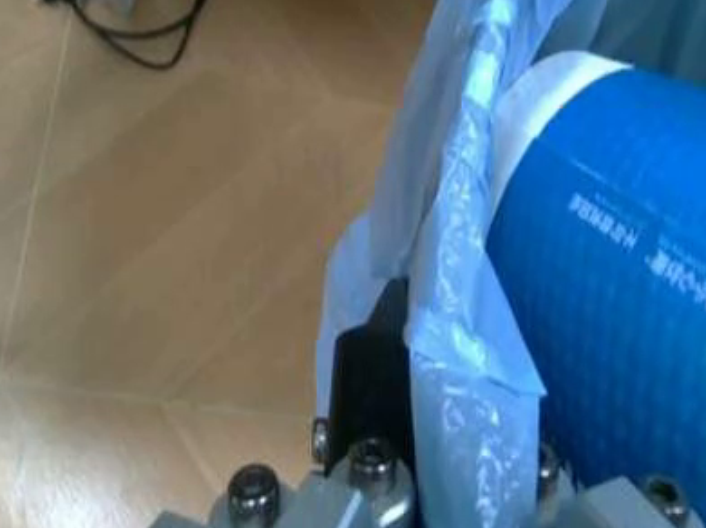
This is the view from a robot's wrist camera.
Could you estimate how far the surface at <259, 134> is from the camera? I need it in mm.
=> 957 millimeters
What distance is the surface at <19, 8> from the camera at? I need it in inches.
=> 36.5 inches
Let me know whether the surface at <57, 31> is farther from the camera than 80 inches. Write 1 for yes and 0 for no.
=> 0
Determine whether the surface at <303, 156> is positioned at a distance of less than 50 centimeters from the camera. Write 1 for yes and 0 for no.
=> 0
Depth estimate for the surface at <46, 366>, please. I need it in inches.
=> 31.2 inches
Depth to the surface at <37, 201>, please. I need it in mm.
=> 850 millimeters
